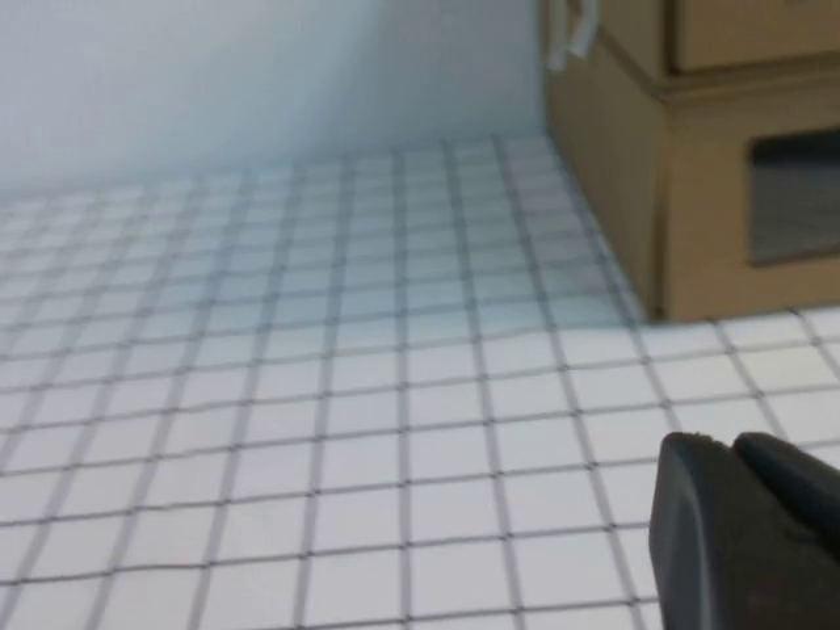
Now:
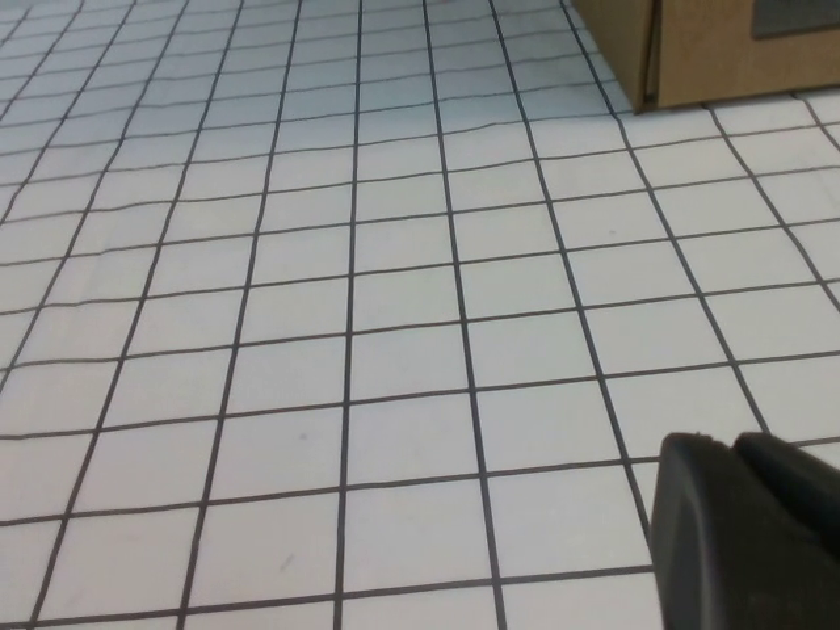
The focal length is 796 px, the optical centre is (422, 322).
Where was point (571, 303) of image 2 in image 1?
[596, 519]
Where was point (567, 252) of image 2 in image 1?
[591, 465]
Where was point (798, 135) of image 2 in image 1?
[796, 352]
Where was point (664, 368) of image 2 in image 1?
hidden
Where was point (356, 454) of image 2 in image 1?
out of view
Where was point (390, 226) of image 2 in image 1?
[434, 432]
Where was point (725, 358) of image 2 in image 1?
hidden
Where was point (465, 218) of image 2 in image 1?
[500, 426]
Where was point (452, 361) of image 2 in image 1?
[491, 575]
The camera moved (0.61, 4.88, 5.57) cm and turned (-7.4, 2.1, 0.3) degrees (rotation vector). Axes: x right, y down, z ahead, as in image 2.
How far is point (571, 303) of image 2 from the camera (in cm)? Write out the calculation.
In image 1: (596, 519)
Lens distortion: small
Without the rotation = (596, 519) rotated by (7.4, -2.1, -0.3) degrees = (563, 411)
Disparity in y = 411 - 303 = 108 px
Pixels from centre = 411 - 322 = 89 px
Depth = (focal length * move down - pixels from centre * move ahead) / disparity = (796 * 4.88 - 89 * 5.57) / 108 = (3884.48 - 495.73) / 108 = 3388.75 / 108 = 31.4 cm
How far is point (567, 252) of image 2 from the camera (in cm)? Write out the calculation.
In image 1: (591, 465)
Lens distortion: small
Without the rotation = (591, 465) rotated by (7.4, -2.1, -0.3) degrees = (559, 359)
Disparity in y = 359 - 252 = 107 px
Pixels from centre = 359 - 322 = 37 px
Depth = (focal length * move down - pixels from centre * move ahead) / disparity = (796 * 4.88 - 37 * 5.57) / 107 = (3884.48 - 206.09) / 107 = 3678.39 / 107 = 34.4 cm
